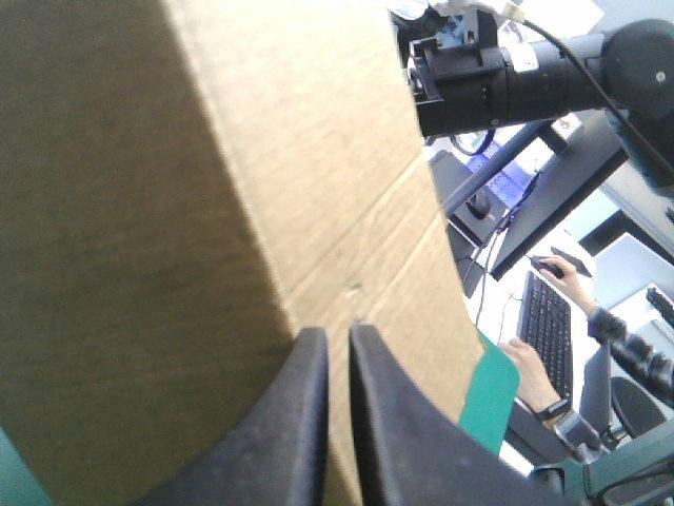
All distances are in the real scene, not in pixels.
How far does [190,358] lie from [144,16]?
0.239ft

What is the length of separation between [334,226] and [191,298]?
4.2cm

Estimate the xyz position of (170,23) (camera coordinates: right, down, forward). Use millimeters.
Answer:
(-29, -37, 95)

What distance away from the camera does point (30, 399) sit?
136 millimetres

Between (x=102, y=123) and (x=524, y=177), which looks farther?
(x=524, y=177)

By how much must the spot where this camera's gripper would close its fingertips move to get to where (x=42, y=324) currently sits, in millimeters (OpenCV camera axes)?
(-71, -8, 5)

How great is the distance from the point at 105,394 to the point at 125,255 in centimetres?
4.0

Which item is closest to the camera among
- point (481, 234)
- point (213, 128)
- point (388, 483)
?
point (388, 483)

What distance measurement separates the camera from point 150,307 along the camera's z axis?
0.384 feet

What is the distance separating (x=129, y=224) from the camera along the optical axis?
111mm

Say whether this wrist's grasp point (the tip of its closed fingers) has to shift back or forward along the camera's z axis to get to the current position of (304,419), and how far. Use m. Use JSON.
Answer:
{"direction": "back", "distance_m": 0.040}

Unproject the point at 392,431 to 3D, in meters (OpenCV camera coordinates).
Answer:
(0.009, 0.029, 0.075)

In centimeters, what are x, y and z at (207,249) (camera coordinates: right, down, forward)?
(-2.6, 0.5, 10.9)

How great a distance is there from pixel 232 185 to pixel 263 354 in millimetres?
39

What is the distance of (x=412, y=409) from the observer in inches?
3.18

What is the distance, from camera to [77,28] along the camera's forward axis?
0.10 m

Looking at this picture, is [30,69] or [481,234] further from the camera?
[481,234]

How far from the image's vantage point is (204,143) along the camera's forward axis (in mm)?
102

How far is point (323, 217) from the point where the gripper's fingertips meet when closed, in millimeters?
37

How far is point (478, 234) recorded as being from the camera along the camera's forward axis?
52.04 inches

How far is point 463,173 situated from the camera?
1.43 meters

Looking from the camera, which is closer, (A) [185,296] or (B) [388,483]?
(B) [388,483]

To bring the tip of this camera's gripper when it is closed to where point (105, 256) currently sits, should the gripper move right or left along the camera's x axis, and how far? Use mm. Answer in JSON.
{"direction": "left", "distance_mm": 51}

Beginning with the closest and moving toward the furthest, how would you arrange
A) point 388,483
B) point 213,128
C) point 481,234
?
point 388,483
point 213,128
point 481,234

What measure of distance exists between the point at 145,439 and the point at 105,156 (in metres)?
0.07

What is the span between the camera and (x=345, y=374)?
0.13 metres

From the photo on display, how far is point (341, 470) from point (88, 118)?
9.3 cm
